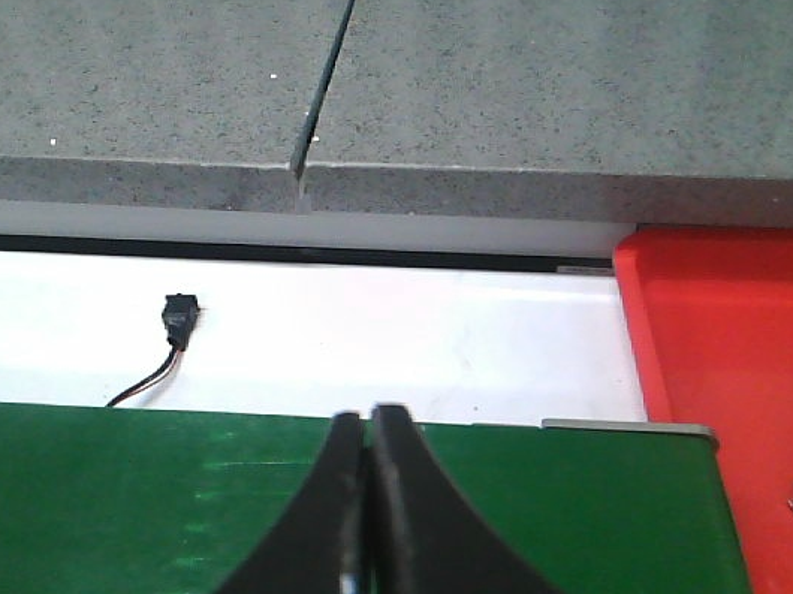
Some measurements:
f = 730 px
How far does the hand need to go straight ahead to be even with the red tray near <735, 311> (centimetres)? 34.7
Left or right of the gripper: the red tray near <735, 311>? right
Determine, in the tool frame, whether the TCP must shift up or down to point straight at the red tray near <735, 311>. down
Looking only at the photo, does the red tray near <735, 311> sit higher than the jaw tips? yes
